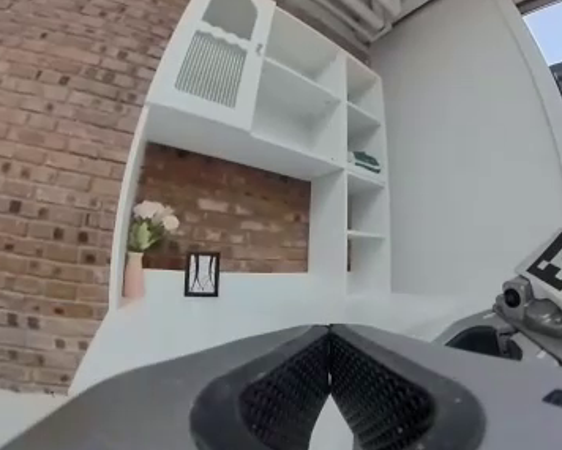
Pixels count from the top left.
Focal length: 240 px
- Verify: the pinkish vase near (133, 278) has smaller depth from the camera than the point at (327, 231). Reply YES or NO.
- YES
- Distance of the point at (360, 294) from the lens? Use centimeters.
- 112.8cm
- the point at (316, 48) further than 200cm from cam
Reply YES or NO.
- NO
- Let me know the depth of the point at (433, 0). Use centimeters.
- 111.0cm
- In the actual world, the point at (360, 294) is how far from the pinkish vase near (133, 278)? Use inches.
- 37.9in
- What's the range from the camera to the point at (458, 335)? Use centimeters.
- 18.2cm
